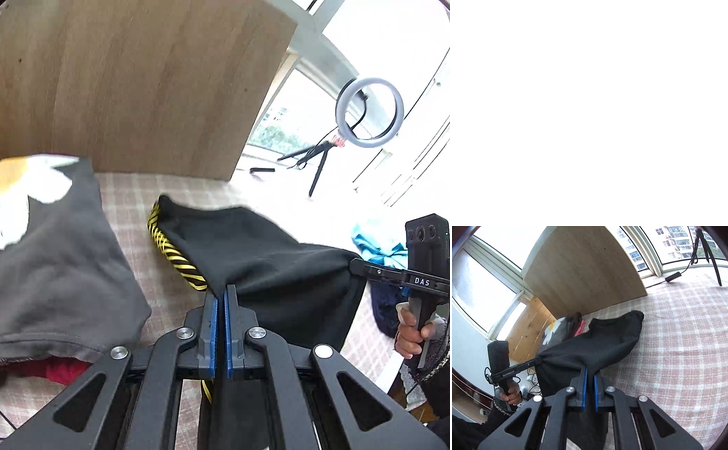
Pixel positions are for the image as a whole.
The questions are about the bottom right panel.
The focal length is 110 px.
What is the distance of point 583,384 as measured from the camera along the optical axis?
81 mm

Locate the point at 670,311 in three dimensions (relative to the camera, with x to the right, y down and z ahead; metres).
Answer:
(0.215, -0.079, 0.219)

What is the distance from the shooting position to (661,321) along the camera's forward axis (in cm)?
22.7

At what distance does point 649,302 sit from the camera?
0.287 metres

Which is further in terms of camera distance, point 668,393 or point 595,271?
point 595,271

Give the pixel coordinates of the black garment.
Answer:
[598, 343]

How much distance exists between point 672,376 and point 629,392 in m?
0.095

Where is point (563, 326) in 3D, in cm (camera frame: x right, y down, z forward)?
(-10.6, -5.4, 40.0)

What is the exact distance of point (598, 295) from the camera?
0.385m

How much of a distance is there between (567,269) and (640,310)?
30.7 centimetres

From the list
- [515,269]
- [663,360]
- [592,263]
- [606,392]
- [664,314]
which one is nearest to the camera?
[606,392]

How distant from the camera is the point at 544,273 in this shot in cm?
38.1

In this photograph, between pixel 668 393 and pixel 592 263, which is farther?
pixel 592 263

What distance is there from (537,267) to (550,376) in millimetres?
480

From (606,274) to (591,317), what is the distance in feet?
0.682

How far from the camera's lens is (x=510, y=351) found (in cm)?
49.0

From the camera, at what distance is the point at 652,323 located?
245 mm

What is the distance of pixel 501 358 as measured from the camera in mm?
167
